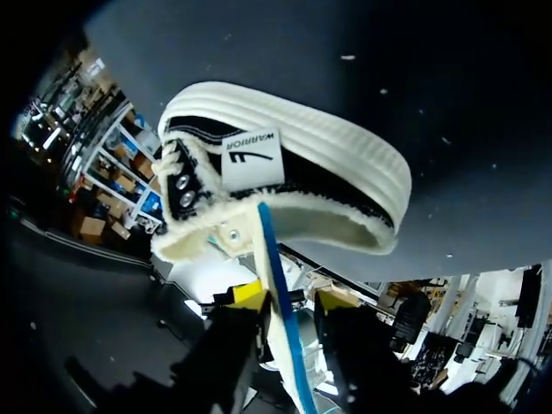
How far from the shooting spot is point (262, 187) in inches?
3.85

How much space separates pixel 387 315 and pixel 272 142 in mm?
3086

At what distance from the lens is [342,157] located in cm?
9.0

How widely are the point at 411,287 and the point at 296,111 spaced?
284.4 centimetres

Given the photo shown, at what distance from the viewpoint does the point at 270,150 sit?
3.82 inches

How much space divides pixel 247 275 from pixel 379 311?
8.134ft

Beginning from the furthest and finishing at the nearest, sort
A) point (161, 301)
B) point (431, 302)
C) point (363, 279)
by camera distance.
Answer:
1. point (161, 301)
2. point (431, 302)
3. point (363, 279)

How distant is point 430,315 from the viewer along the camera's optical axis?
58.53 inches

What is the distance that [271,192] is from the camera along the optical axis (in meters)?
0.094

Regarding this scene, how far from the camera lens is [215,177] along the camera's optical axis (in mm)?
107

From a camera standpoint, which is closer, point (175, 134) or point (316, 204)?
point (316, 204)

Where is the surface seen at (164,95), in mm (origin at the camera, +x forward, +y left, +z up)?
(183, 153, 151)

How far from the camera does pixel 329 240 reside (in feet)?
0.444

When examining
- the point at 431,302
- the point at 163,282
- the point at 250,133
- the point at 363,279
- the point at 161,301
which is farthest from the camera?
the point at 163,282

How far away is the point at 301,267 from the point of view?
149.9cm

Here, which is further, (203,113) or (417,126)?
(203,113)

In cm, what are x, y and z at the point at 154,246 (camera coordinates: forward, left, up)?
(11.0, 8.8, -2.6)

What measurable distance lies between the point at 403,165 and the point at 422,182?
0.021 meters

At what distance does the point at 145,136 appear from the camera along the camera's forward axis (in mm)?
2119

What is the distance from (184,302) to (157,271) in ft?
4.302

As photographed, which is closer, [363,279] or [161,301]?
[363,279]

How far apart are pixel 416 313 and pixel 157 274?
5.675m

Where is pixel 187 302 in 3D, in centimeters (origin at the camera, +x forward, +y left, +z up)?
(362.4, 216.3, -219.7)
